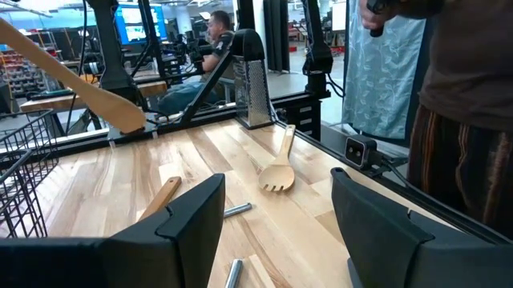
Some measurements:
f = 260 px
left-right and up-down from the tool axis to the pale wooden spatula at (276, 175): right by 1 inch, down by 6 inches
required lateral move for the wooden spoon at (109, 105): left
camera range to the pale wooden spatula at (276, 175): 18 inches
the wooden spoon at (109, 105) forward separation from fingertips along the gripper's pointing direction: 11 inches
